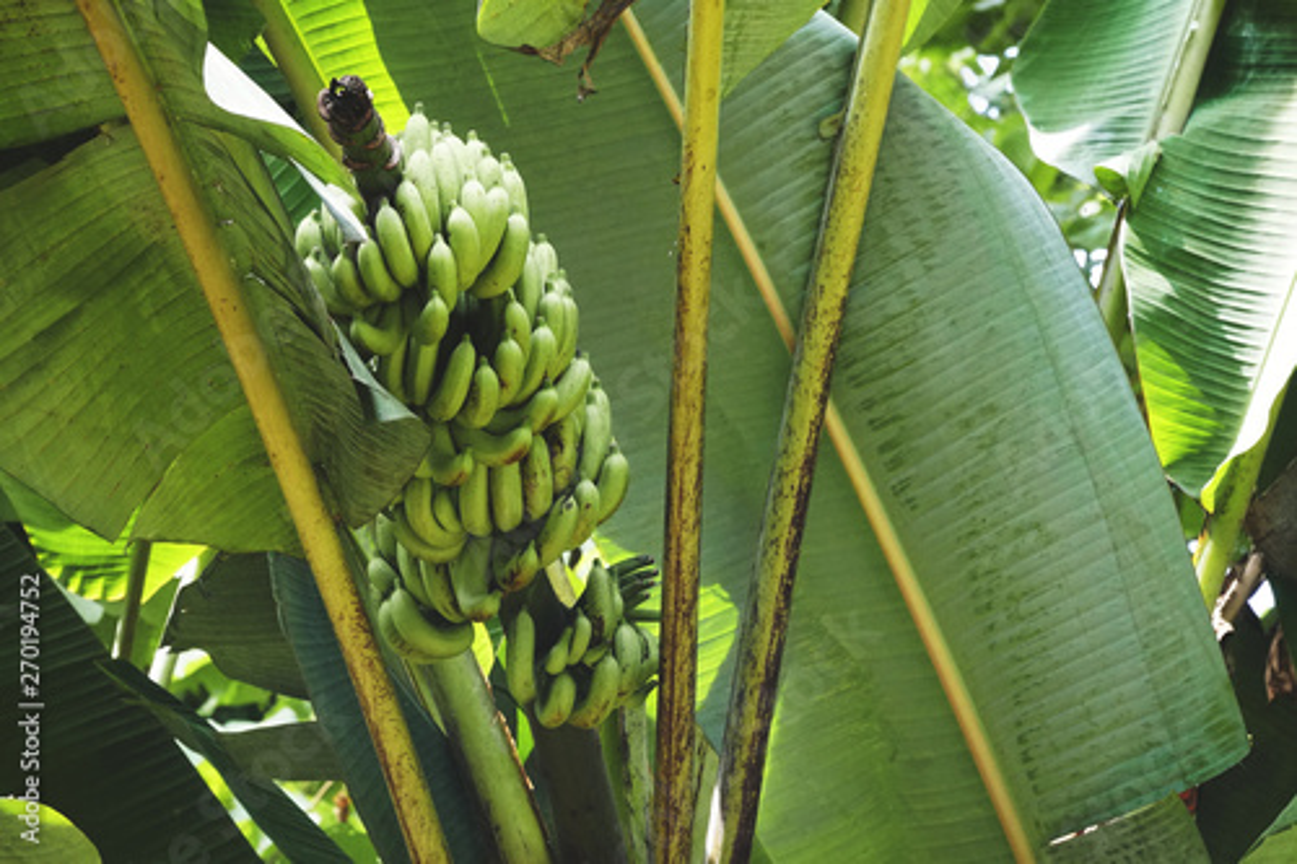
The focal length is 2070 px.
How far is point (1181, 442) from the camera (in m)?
3.427
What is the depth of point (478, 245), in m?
2.555
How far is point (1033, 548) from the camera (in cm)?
310.1
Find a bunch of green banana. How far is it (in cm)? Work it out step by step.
Pixel: (473, 374)
Edges: (416, 105), (499, 608)
Size in the image = sqrt((499 - 416)**2 + (608 - 105)**2) = 510 px
Real size ~ 64.5 cm
Depth = focal length * real size / size in the image = 2070 * 64.5 / 510 = 261.8 cm
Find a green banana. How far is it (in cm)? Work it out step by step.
Pixel: (520, 657)
Edges: (520, 608), (522, 704)
Size in the image = sqrt((522 - 520)**2 + (704 - 608)**2) = 96 px
Real size ~ 12.6 cm
Depth = focal length * real size / size in the image = 2070 * 12.6 / 96 = 271.7 cm
